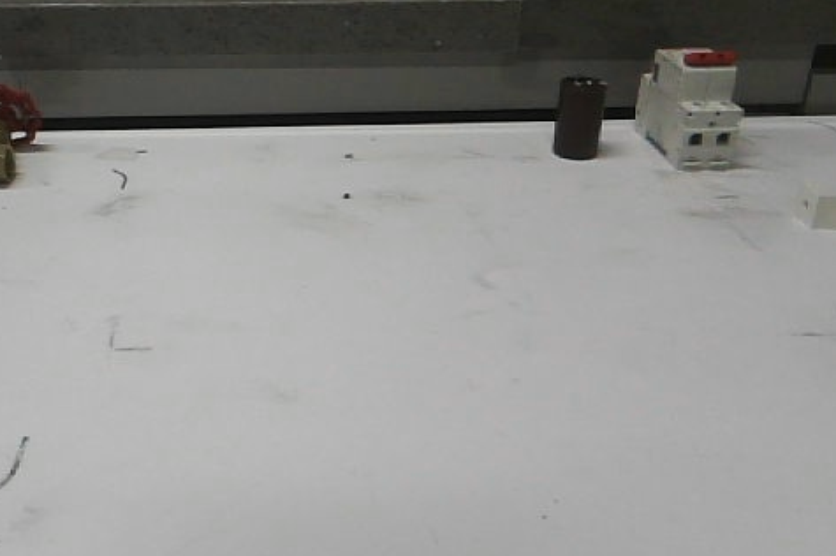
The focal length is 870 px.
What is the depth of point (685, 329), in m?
0.409
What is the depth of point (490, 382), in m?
0.377
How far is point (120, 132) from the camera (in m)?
0.651
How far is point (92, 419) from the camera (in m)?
0.359
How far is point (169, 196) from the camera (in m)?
0.555
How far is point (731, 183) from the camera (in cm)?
55.9
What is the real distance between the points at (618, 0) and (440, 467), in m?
0.418
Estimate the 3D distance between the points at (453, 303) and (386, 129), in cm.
24.4
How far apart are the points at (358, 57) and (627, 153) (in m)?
0.203
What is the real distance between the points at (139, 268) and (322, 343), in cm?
12.3
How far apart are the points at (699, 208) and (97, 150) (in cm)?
40.4
